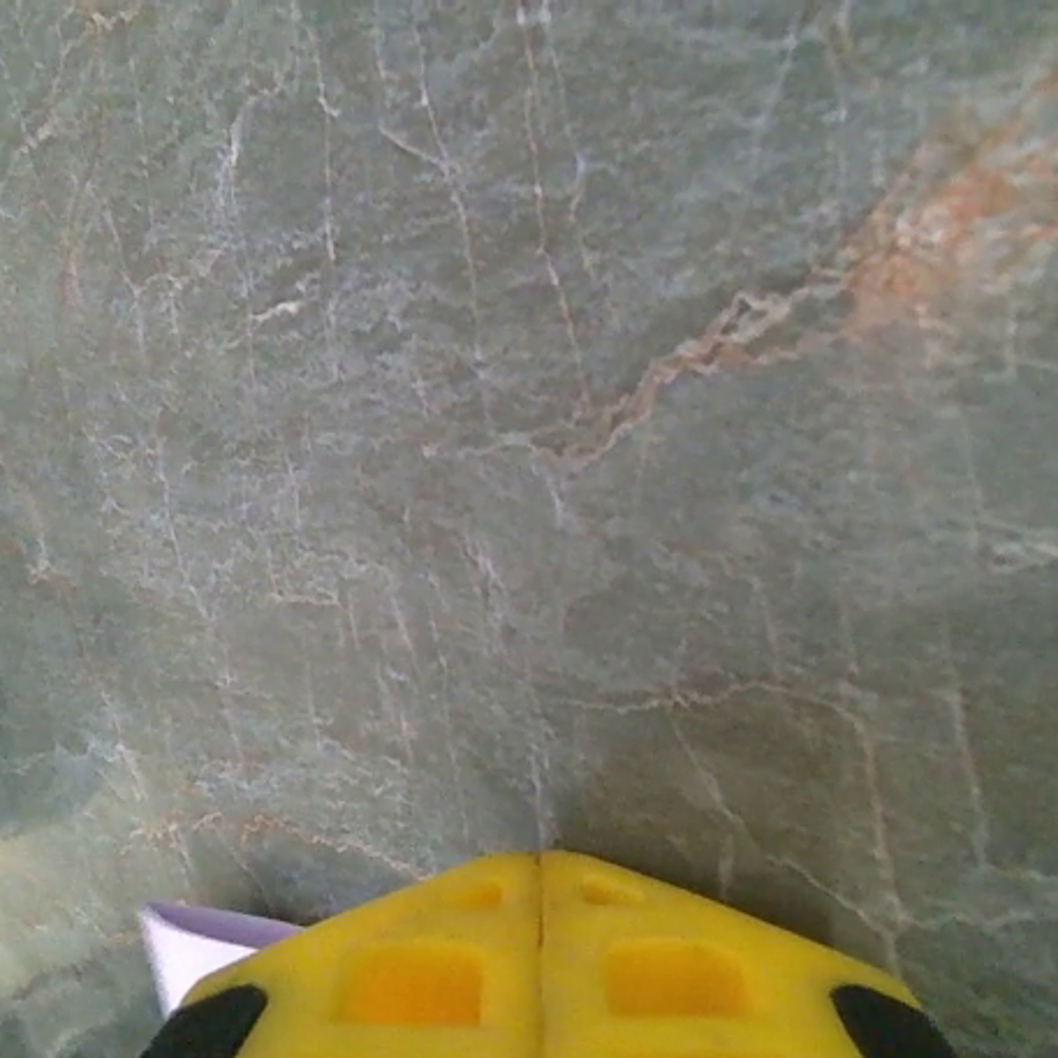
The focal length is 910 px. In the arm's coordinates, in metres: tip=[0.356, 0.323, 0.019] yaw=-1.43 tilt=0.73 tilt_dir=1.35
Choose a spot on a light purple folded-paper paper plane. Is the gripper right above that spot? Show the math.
Light purple folded-paper paper plane: at (193, 943)
Going straight down, the gripper lands at: (553, 887)
Offset right in the image ≈ -0.053 m
Offset up in the image ≈ -0.025 m
Image right, in the arm's axes = (cos(yaw), sin(yaw)) = (cos(-1.43), sin(-1.43)) = (0.140, -0.990)
Image up, in the arm's axes = (-sin(yaw), cos(yaw)) = (0.990, 0.140)
Move = offset right × image right + offset up × image up = -0.053 × (0.140, -0.990) + (-0.025) × (0.990, 0.140) = (-0.032, 0.049) m
Target = tip + move = (0.356, 0.323) + (-0.032, 0.049) = (0.324, 0.372) m
Distance to move = √((-0.032)² + 0.049²) = 0.059 m
Lined up (within 0.02 m)? 0.059 ≥ 0.02, so no
